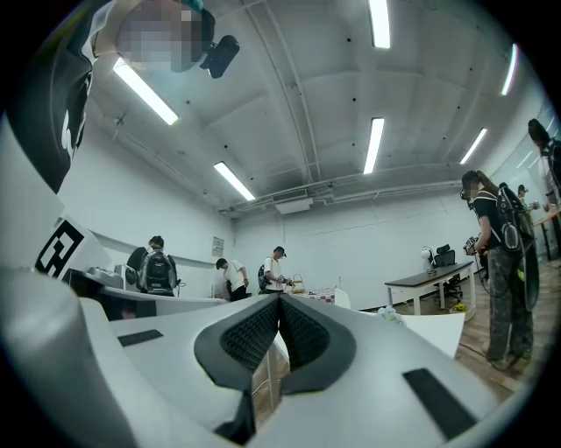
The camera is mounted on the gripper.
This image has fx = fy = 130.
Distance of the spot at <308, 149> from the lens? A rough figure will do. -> 2.6m
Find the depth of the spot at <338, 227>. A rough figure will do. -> 3.4m
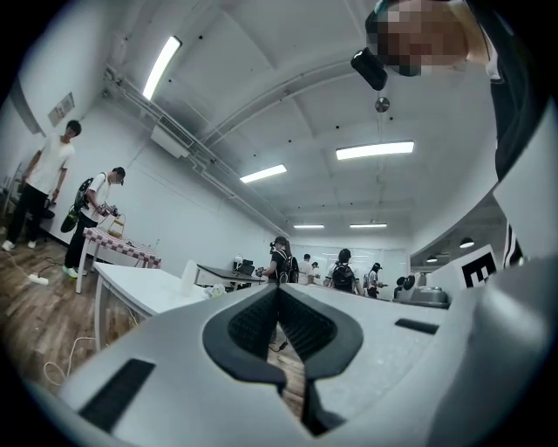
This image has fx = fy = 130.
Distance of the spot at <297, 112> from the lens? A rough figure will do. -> 1.9m
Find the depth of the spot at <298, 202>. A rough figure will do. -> 5.1m
